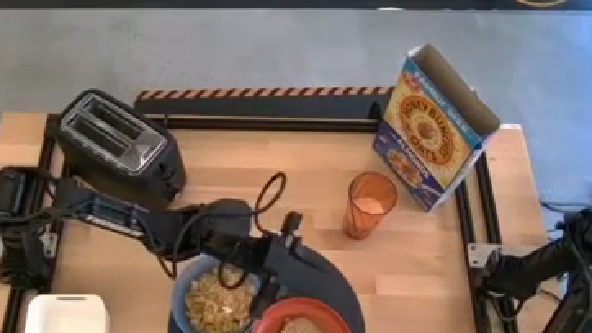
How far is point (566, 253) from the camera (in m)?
0.67
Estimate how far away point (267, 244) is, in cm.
78.5
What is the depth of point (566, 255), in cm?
67.1
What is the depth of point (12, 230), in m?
0.71
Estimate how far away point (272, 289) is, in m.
0.82
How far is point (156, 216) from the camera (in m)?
0.79
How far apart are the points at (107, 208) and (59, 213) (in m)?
0.07
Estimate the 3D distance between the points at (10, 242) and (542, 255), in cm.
82.7
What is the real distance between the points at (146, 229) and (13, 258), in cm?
28.2
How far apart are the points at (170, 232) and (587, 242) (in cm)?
57.1
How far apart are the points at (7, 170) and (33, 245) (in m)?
0.24
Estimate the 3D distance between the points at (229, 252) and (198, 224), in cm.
6.7
